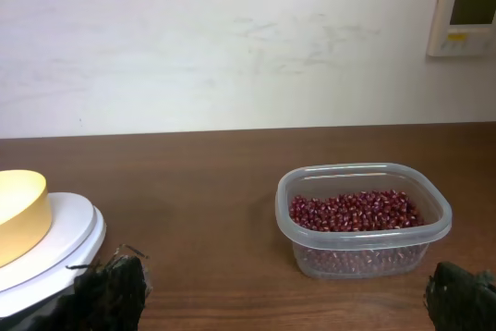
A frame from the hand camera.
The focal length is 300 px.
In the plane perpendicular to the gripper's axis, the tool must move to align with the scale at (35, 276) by 23 cm left and 13 cm down.
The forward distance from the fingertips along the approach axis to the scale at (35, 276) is 13 cm.
